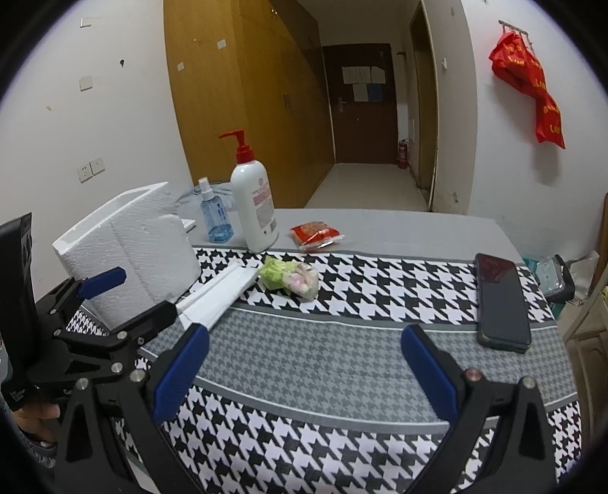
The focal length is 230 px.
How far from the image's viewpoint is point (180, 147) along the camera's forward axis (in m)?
1.376

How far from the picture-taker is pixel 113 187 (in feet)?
3.065

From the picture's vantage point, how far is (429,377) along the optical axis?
7.5 centimetres

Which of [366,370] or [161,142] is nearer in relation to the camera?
[366,370]

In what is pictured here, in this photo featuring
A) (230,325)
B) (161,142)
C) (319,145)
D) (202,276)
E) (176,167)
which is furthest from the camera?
(319,145)

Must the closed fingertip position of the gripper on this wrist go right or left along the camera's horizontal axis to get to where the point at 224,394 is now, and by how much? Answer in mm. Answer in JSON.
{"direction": "left", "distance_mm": 79}

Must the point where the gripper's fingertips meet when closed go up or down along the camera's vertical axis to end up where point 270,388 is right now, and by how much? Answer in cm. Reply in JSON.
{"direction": "down", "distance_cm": 8.6}

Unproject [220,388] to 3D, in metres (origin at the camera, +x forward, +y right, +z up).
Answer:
(0.196, -0.084, -0.129)

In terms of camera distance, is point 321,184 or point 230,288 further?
point 321,184

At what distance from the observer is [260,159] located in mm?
1407

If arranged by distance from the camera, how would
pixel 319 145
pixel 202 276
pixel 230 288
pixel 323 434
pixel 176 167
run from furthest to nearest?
1. pixel 319 145
2. pixel 176 167
3. pixel 202 276
4. pixel 230 288
5. pixel 323 434

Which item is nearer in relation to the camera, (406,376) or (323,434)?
(323,434)

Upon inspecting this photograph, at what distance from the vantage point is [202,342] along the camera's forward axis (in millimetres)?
99

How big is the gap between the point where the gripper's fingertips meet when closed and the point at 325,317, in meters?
0.134

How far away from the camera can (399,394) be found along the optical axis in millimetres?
170

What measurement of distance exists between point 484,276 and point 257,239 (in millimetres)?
345

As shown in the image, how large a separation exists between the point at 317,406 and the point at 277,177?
5.570 ft

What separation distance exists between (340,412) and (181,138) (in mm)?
1815

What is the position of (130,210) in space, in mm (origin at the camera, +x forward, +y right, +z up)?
(217, -209, 58)

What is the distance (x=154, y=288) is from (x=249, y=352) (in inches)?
6.28

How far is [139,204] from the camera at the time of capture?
0.750 feet

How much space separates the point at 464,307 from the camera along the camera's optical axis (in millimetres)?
230

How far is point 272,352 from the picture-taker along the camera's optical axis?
0.748 ft

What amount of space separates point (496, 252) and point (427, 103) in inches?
96.13

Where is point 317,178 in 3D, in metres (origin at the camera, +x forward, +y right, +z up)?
(2.739, 0.163, 0.986)

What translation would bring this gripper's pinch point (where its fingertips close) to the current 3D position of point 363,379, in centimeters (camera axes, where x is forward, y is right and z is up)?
(6.0, 5.3, -7.5)

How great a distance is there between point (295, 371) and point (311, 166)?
8.269 feet
